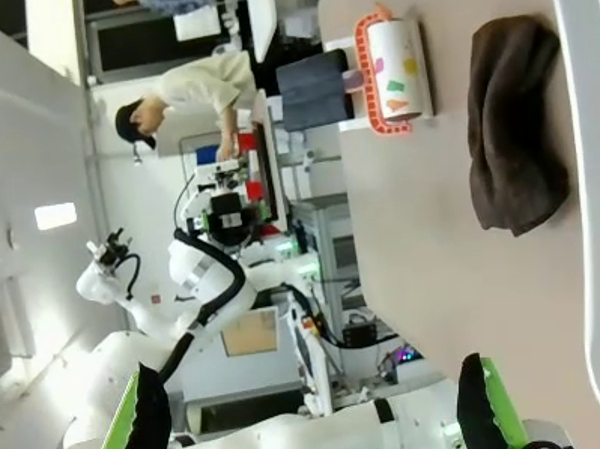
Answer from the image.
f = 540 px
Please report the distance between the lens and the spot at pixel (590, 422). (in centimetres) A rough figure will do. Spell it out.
thirty-six centimetres
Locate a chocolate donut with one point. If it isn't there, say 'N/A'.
N/A
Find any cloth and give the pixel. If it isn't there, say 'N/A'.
(521, 125)
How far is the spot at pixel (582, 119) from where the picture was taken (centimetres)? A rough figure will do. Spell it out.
thirty centimetres
